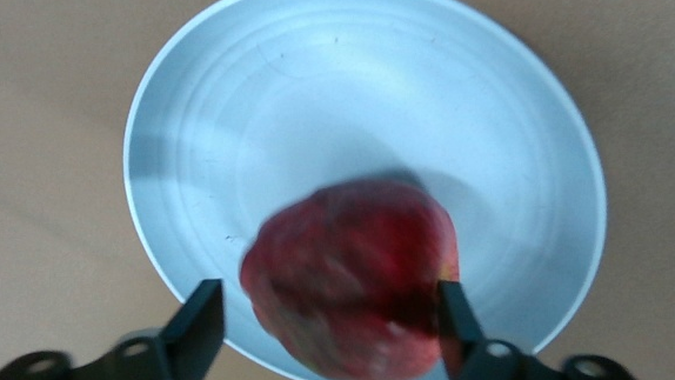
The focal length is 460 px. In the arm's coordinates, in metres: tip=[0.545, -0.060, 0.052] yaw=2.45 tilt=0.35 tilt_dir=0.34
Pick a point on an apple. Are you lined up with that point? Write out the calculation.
Apple: pixel (349, 279)
Where the gripper would land: (330, 315)
Gap right in the image ~ 0.009 m
Gap up in the image ~ 0.023 m
Image right, in the arm's axes = (cos(yaw), sin(yaw)) = (cos(2.45), sin(2.45)) = (-0.770, 0.638)
Image up, in the arm's axes = (-sin(yaw), cos(yaw)) = (-0.638, -0.770)
Move = gap right * image right + gap up * image up = 0.009 * (-0.770, 0.638) + 0.023 * (-0.638, -0.770) = (-0.022, -0.012) m
Goal = tip + move = (0.545, -0.060) + (-0.022, -0.012) = (0.523, -0.072) m
Distance to move = sqrt((-0.022)**2 + (-0.012)**2) = 0.025 m
Lined up (within 0.02 m)? 0.025 >= 0.02, so no
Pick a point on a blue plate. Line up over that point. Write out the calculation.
Blue plate: pixel (331, 92)
Where the gripper would land: (330, 315)
Gap right in the image ~ -0.011 m
Gap up in the image ~ 0.066 m
Image right, in the arm's axes = (cos(yaw), sin(yaw)) = (cos(2.45), sin(2.45)) = (-0.770, 0.638)
Image up, in the arm's axes = (-sin(yaw), cos(yaw)) = (-0.638, -0.770)
Move = gap right * image right + gap up * image up = -0.011 * (-0.770, 0.638) + 0.066 * (-0.638, -0.770) = (-0.034, -0.058) m
Goal = tip + move = (0.545, -0.060) + (-0.034, -0.058) = (0.511, -0.118) m
Distance to move = sqrt((-0.034)**2 + (-0.058)**2) = 0.067 m
Lined up before moving (within 0.02 m)? 0.067 >= 0.02, so no
